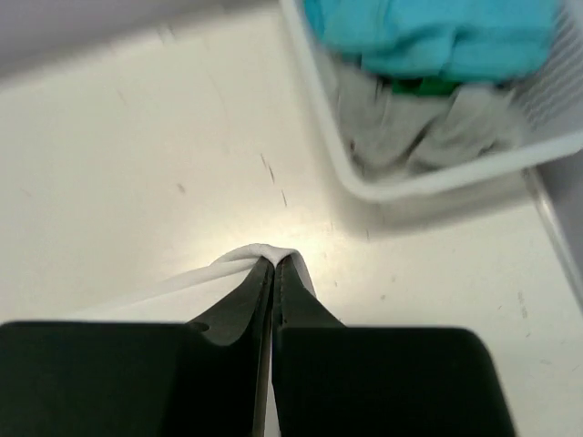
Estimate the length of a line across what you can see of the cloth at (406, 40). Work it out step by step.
Real span ≈ 23.1 cm
Opposite edges: (320, 40), (552, 40)
Span in pixels = 552 - 320 = 232 px
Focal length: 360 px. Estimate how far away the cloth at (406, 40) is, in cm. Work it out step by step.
Depth = focal length * real span / span in pixels = 360 * 23.1 / 232 = 35.8 cm
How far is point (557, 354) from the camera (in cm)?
35.5
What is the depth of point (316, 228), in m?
0.407
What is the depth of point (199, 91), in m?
0.461
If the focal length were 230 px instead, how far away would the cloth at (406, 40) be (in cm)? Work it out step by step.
Depth = focal length * real span / span in pixels = 230 * 23.1 / 232 = 22.9 cm
